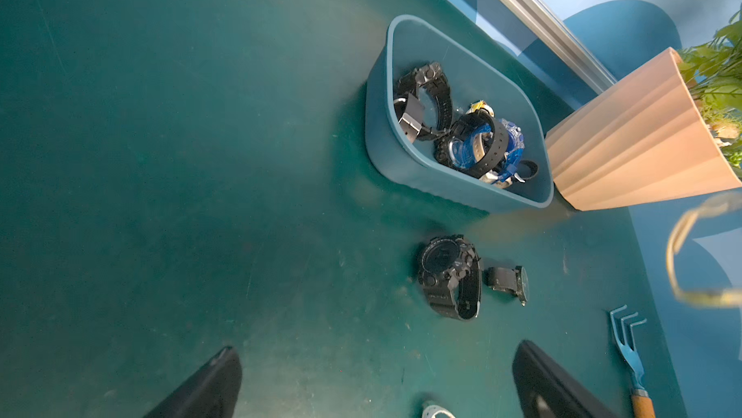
Gripper direction (vertical, image) to get away from the blue-grey storage box at (x=417, y=45): down.
As seen in the photo, from the gripper the chunky black watch at (x=450, y=269) is off to the right.
Looking at the blue-grey storage box at (x=417, y=45), you'd find the gripper off to the left in this shot.
